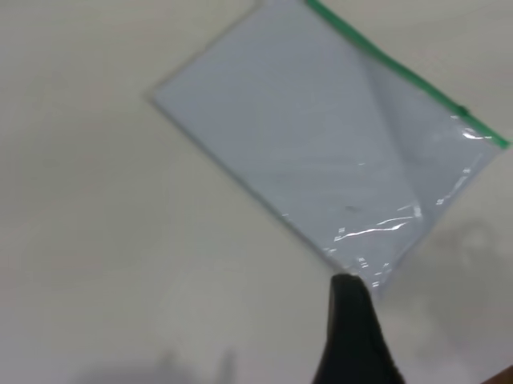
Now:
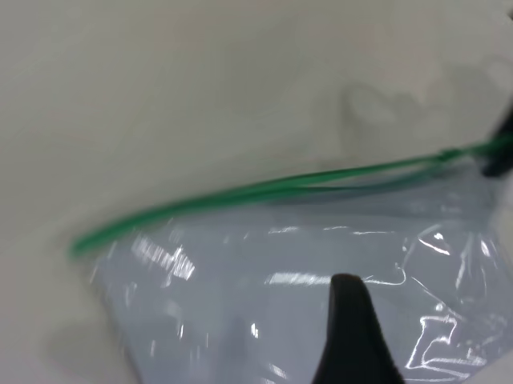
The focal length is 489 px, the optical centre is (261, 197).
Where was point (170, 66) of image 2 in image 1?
[275, 23]
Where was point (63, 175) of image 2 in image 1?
[179, 70]
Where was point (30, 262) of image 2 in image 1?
[138, 115]
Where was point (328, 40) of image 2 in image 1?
[398, 39]
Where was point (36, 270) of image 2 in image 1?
[140, 122]
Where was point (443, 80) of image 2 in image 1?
[482, 94]
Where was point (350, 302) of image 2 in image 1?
on the gripper
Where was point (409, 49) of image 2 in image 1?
[462, 63]
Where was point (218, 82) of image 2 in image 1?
[306, 44]
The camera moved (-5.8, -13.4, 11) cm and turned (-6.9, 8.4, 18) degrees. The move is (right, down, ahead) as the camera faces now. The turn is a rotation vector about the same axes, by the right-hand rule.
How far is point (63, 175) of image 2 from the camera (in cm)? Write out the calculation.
Same point in image 1: (179, 70)
Lens distortion: small
Without the rotation = (179, 70) rotated by (6.9, -8.4, -18) degrees = (51, 45)
Shift in y = 45 - 175 = -130 px
Pixels from centre = 45 - 197 = -152 px
Depth = (focal length * move down - pixels from centre * move ahead) / shift = (489 * (-13.4) - (-152) * 11) / (-130) = (-6552.6 - (-1672)) / (-130) = -4880.6 / (-130) = 37.5 cm
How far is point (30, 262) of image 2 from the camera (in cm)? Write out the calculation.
Same point in image 1: (138, 115)
Lens distortion: small
Without the rotation = (138, 115) rotated by (6.9, -8.4, -18) degrees = (24, 105)
Shift in y = 105 - 262 = -157 px
Pixels from centre = 105 - 197 = -92 px
Depth = (focal length * move down - pixels from centre * move ahead) / shift = (489 * (-13.4) - (-92) * 11) / (-157) = (-6552.6 - (-1012)) / (-157) = -5540.6 / (-157) = 35.3 cm
